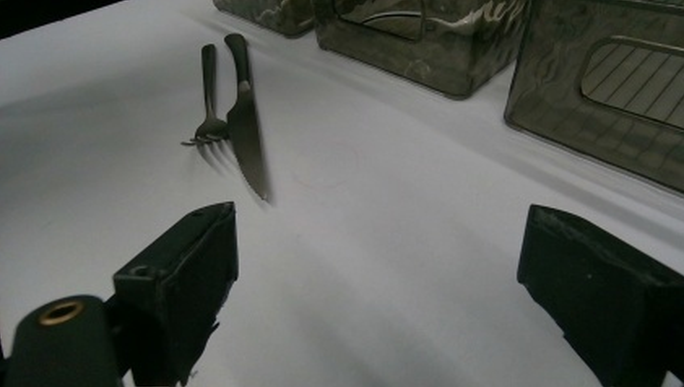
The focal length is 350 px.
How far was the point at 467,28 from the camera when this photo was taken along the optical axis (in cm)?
20.1

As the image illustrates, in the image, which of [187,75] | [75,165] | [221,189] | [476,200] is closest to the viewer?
[476,200]

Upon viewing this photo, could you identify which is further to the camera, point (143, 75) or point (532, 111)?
point (143, 75)

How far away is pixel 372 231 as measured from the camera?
170 mm

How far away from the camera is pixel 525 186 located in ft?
0.582

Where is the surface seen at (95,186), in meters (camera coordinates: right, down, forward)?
(-0.155, -0.005, 0.220)

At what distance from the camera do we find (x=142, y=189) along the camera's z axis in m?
0.212

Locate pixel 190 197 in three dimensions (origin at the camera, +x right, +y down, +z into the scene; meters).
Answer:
(-0.086, 0.002, 0.201)

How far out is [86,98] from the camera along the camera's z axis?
29.9 cm

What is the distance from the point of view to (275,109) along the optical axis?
9.87 inches

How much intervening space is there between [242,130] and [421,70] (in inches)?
4.97

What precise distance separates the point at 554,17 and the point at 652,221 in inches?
4.00

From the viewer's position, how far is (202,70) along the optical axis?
0.995 feet

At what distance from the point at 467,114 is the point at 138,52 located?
1.059ft

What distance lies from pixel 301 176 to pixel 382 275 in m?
0.078

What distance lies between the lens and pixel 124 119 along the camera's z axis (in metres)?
0.269

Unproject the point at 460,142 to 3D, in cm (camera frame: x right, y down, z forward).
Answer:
(6.9, -3.0, 20.5)

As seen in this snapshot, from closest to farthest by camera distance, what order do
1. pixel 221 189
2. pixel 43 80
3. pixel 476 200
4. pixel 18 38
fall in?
pixel 476 200 → pixel 221 189 → pixel 43 80 → pixel 18 38

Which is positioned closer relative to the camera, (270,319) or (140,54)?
(270,319)

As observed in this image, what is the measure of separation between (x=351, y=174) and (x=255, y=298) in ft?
0.274

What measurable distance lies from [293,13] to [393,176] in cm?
20.7

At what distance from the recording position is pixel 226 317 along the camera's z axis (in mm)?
149
